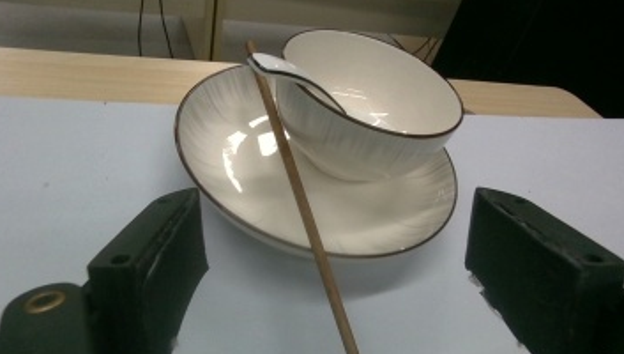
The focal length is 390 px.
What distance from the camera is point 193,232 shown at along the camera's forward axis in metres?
0.083

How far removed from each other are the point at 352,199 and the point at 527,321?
17.3 cm

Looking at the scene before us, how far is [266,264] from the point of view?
0.678ft

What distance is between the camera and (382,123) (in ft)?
0.881

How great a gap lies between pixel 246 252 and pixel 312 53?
0.137 meters

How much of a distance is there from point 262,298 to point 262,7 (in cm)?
141.8

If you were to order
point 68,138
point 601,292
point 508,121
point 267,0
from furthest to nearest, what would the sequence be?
point 267,0 > point 508,121 > point 68,138 > point 601,292

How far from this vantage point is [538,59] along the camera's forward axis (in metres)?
1.220

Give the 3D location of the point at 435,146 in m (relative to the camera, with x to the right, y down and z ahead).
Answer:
(0.067, -0.017, 0.212)

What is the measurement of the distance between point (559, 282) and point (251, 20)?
5.021ft

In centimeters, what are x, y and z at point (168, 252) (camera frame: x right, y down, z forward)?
(-2.8, 1.5, 7.3)

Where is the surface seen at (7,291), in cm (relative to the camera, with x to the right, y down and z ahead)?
(-13.4, 5.0, 16.2)

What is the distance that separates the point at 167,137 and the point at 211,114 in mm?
33

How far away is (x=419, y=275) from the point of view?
22.9cm

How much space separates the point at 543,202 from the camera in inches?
12.38

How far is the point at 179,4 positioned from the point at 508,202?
4.754 feet

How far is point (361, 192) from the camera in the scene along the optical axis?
0.835 feet

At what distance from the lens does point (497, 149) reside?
0.353m

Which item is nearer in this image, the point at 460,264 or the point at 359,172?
the point at 359,172

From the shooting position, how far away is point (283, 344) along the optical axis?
17.9 centimetres

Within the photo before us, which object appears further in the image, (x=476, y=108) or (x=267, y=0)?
(x=267, y=0)

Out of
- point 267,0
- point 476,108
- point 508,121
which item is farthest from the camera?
point 267,0

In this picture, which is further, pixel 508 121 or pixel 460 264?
pixel 508 121
